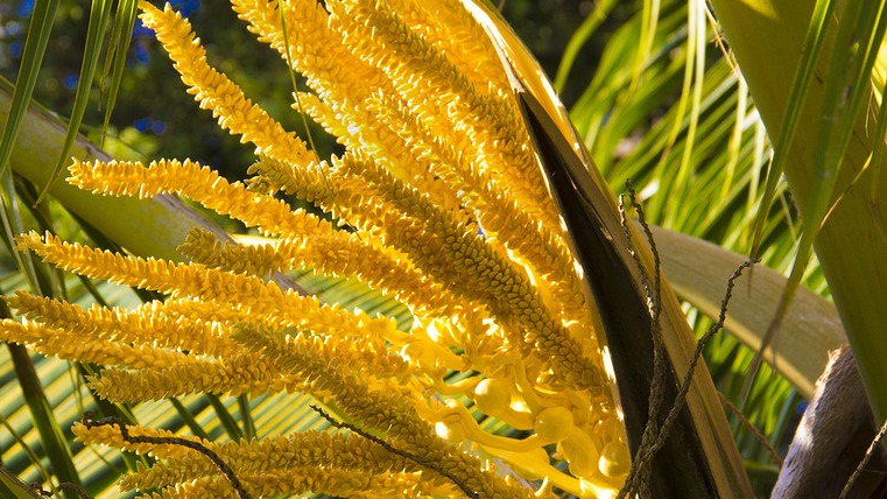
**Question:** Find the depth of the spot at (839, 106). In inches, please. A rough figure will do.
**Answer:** 54in.

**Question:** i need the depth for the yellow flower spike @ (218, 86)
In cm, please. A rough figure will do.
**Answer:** Looks like 157cm.

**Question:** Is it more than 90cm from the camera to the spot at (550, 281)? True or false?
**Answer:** True.

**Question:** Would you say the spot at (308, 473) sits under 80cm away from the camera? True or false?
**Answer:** False.

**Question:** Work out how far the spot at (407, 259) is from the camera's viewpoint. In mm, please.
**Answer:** Depth: 1586mm.

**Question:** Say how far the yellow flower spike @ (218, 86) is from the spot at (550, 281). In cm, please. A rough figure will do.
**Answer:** About 28cm apart.

